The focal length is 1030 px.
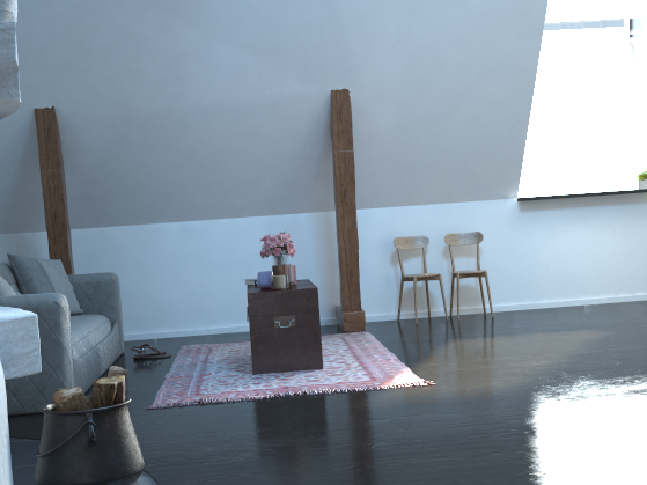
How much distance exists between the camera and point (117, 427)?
363cm

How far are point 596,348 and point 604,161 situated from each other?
19.5 meters

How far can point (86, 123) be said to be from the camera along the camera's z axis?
7767 mm

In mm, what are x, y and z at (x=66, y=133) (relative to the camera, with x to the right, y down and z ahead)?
(-1956, -829, 7810)

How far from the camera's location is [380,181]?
8441 mm

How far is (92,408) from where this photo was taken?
3622 millimetres

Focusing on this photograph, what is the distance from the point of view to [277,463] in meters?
3.87

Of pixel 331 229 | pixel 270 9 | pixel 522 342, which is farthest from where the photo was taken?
pixel 331 229

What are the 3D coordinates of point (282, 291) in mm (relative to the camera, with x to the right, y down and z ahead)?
(-242, 290, 6140)

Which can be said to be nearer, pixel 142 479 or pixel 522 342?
pixel 142 479

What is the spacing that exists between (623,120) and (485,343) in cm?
1948

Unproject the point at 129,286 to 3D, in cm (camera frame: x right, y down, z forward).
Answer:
(-161, 36, 849)

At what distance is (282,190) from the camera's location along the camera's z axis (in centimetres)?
840

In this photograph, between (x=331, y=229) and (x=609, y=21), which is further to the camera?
(x=609, y=21)

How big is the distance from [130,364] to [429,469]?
3.80 meters

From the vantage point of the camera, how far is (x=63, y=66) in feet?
24.3

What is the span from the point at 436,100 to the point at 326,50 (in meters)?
0.99

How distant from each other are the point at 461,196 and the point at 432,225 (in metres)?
0.34

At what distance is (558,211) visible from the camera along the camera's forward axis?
28.7ft

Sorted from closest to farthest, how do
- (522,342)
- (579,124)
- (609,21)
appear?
(522,342) < (609,21) < (579,124)

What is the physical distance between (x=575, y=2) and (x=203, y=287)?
3.99m

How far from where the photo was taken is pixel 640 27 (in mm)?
14661

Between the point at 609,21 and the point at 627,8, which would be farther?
the point at 609,21
